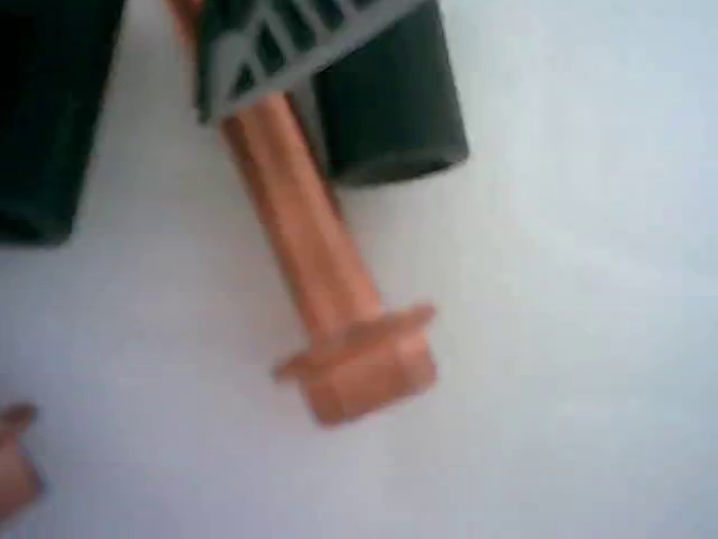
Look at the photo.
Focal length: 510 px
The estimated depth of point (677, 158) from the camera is 0.145 m.
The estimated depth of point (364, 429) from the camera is 0.173 m.
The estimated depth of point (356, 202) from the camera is 0.162 m.
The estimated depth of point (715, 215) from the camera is 0.146 m.
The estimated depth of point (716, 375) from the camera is 0.151 m.
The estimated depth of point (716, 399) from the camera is 0.152 m.
